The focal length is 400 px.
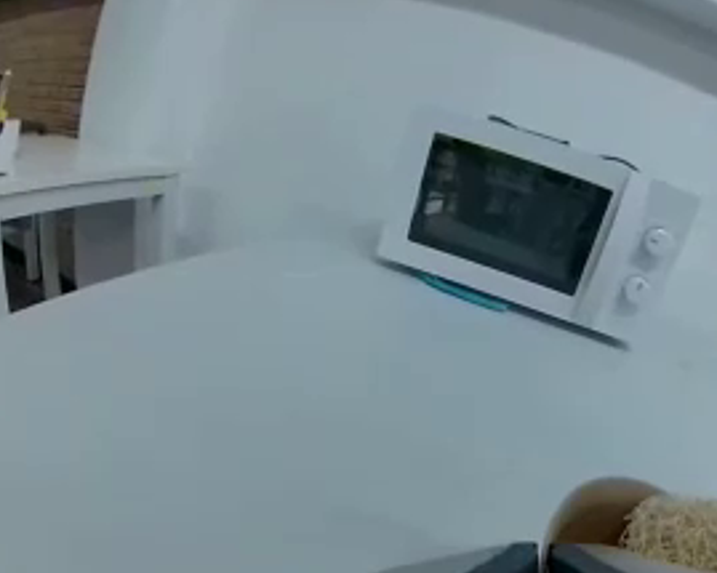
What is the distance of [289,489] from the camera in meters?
0.227

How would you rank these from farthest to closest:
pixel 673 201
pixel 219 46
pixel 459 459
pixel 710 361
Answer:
1. pixel 219 46
2. pixel 710 361
3. pixel 673 201
4. pixel 459 459

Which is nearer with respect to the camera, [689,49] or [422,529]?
[422,529]

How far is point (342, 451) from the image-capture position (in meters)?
0.262

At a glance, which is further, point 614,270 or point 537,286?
point 537,286

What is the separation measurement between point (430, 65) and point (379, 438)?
1.022 meters

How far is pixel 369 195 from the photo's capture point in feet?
3.820

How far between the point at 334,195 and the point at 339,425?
0.994m

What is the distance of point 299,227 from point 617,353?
100.1 centimetres

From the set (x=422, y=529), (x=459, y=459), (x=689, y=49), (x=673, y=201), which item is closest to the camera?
(x=422, y=529)

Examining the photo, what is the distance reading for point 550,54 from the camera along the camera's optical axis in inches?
34.33

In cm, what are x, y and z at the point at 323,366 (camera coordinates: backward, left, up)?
(-36.1, 3.1, -6.8)

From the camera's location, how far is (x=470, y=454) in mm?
267

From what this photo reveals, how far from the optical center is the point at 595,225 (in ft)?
1.596

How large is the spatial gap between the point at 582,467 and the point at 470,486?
101 mm

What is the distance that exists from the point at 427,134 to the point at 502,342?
0.319 metres

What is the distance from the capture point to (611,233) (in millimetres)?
468

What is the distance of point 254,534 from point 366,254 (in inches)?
21.97

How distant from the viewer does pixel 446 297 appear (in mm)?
587

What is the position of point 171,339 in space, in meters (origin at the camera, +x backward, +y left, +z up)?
(-0.365, 0.161, -0.041)

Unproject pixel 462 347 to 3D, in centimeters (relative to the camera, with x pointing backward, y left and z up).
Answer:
(-43.3, -11.1, -6.7)

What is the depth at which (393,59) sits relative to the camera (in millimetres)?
1068

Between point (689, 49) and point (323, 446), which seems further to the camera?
point (689, 49)
